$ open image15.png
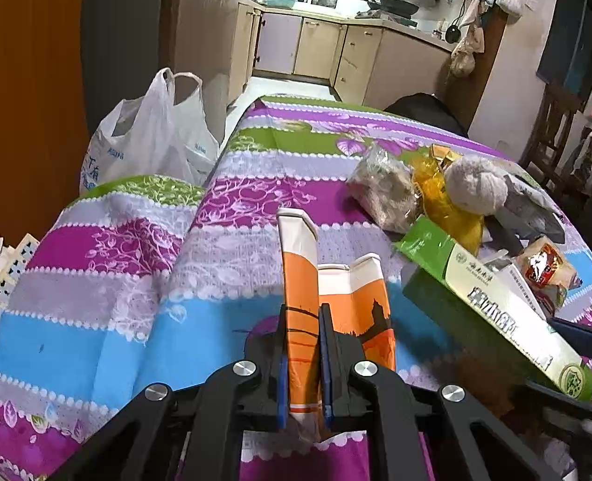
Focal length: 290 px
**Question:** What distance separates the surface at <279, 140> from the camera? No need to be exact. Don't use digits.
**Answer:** Thirty-one centimetres.

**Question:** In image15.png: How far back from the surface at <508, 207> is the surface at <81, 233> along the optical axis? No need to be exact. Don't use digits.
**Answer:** Five centimetres.

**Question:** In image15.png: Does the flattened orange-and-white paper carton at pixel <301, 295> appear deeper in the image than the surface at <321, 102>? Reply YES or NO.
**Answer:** NO.

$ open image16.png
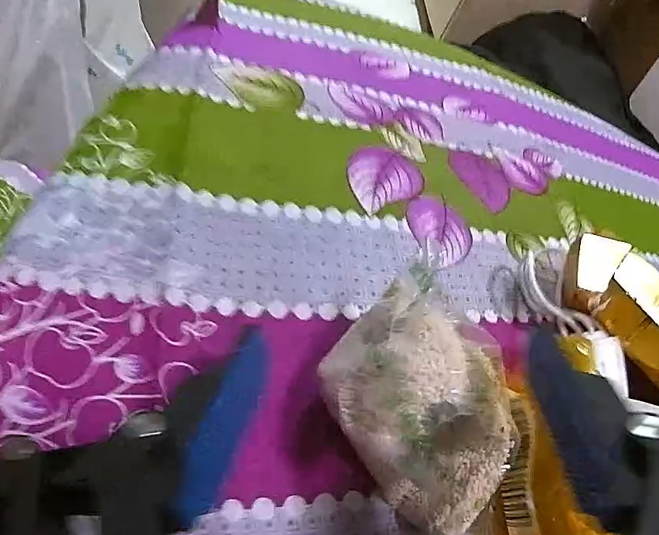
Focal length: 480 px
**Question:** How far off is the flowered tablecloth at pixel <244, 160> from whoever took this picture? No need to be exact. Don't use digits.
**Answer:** Nineteen centimetres.

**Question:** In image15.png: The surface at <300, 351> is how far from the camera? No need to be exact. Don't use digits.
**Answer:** Nine centimetres.

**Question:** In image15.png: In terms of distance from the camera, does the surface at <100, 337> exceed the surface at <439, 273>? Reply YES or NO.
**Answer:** YES.

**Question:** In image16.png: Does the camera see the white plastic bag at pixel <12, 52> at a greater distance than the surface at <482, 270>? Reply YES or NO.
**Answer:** YES.

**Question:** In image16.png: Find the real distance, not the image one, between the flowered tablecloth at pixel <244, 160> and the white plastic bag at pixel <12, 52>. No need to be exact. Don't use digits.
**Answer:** Thirty-two centimetres.

